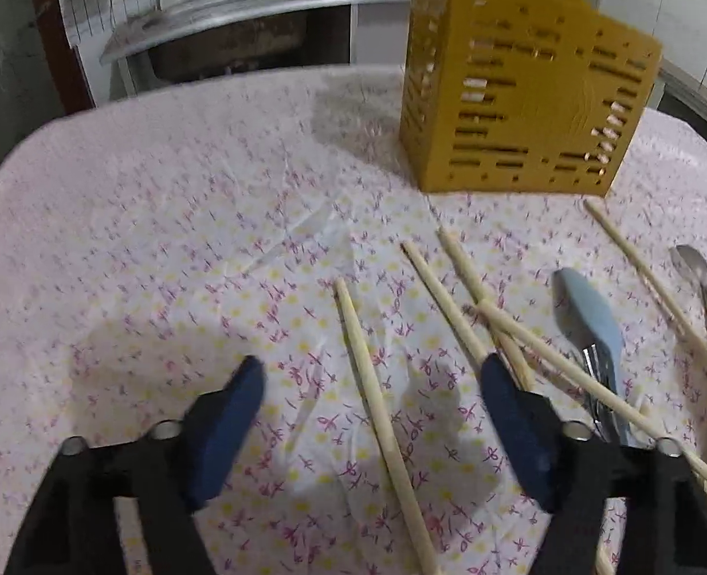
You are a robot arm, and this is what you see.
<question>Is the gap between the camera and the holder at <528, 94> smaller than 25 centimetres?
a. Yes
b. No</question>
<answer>a.</answer>
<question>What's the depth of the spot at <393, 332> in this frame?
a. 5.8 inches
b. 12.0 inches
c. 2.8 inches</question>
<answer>a.</answer>
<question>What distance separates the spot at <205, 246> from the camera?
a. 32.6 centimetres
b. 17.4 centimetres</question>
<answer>b.</answer>
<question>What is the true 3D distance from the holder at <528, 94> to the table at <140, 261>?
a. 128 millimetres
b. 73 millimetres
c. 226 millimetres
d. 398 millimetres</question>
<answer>c.</answer>
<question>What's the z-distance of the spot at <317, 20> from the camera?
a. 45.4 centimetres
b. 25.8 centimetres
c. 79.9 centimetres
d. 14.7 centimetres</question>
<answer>c.</answer>
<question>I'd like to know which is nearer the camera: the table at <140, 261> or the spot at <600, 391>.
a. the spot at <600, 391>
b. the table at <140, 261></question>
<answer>a.</answer>
